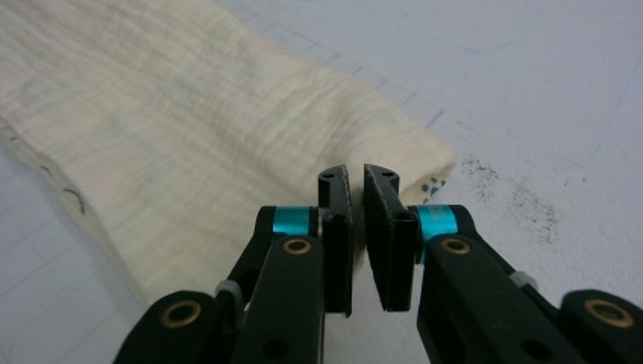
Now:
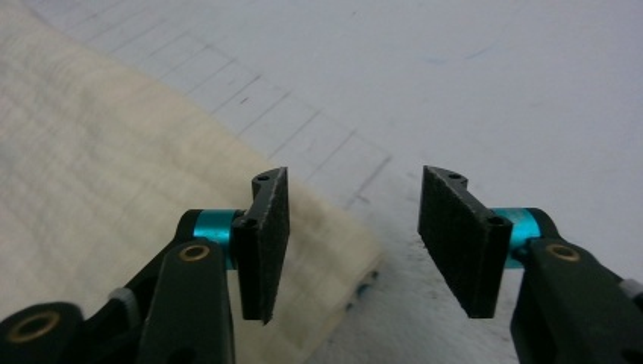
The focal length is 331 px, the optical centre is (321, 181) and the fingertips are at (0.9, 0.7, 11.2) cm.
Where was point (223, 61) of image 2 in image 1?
[309, 44]
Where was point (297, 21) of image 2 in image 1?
[362, 19]
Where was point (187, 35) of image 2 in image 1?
[277, 25]
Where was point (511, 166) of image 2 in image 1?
[533, 119]
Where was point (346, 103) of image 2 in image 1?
[406, 75]
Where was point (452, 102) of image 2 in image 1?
[485, 77]
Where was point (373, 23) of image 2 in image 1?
[421, 22]
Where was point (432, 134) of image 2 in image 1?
[472, 97]
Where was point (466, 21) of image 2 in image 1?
[492, 23]
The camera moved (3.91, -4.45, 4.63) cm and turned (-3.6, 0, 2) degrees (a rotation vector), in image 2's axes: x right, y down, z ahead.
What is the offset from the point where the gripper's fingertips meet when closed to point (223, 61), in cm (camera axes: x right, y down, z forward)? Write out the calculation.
Match in image 1: (309, 44)
Lens distortion: small
Corrected for the turn = (309, 44) rotated by (3.6, 0, -2) degrees = (303, 19)
Disparity in x = 303 - 223 = 80 px
Pixels from centre = 303 - 321 = -18 px
Depth = (focal length * move right - pixels from centre * move ahead) / disparity = (331 * 3.91 - (-18) * 4.63) / 80 = (1294.21 - (-83.34)) / 80 = 1377.55 / 80 = 17.2 cm
Right of the camera = (x - centre x) * depth / focal length = (223 - 321) * 17.2 / 331 = -5.1 cm
Down from the camera = (y - centre y) * depth / focal length = (61 - 181) * 17.2 / 331 = -6.2 cm
Offset = (right, down, depth) - fingertips = (-5.1, -6.2, 17.2) - (0.9, 0.7, 11.2) = (-6.0, -6.9, 6.0) cm
If I closed now, would that point be between the fingertips? no
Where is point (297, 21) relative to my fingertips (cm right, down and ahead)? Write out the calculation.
Match in image 1: (362, 19)
Lens distortion: small
Corrected for the turn = (362, 19) rotated by (3.6, 0, -2) degrees = (357, -9)
Disparity in x = 357 - 297 = 60 px
Pixels from centre = 357 - 321 = 36 px
Depth = (focal length * move right - pixels from centre * move ahead) / disparity = (331 * 3.91 - 36 * 4.63) / 60 = (1294.21 - 166.68) / 60 = 1127.53 / 60 = 18.8 cm
Right of the camera = (x - centre x) * depth / focal length = (297 - 321) * 18.8 / 331 = -1.4 cm
Down from the camera = (y - centre y) * depth / focal length = (21 - 181) * 18.8 / 331 = -9.1 cm
Offset = (right, down, depth) - fingertips = (-1.4, -9.1, 18.8) - (0.9, 0.7, 11.2) = (-2.3, -9.8, 7.6) cm
If I closed now, would that point be between the fingertips? no
